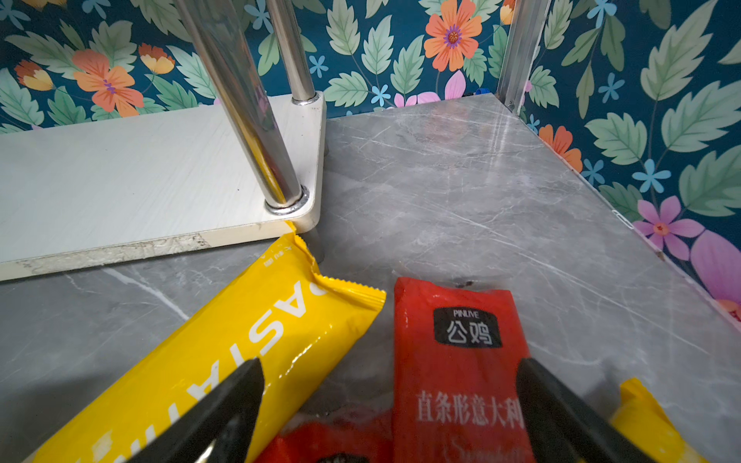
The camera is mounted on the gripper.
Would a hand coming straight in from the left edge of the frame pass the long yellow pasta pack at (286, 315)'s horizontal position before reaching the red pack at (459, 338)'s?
Yes.
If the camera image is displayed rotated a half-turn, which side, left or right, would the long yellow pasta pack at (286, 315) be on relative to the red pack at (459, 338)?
Right.
